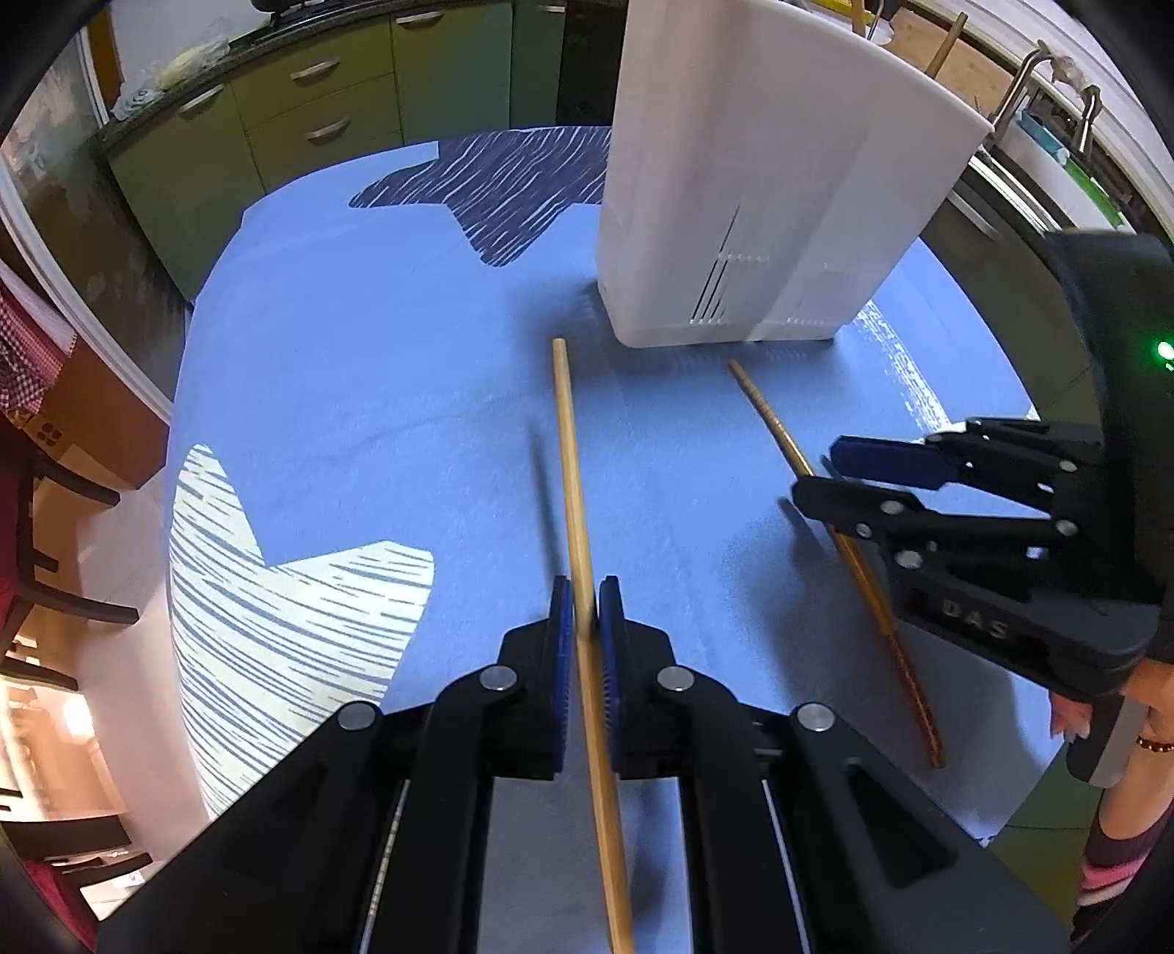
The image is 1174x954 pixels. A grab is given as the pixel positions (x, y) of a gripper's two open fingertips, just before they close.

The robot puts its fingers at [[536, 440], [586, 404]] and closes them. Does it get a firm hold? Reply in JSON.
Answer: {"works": false, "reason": "blocked"}

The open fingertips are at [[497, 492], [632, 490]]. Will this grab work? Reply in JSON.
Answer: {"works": true}

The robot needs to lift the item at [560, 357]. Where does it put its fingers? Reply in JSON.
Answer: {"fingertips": [[529, 428], [596, 426]]}

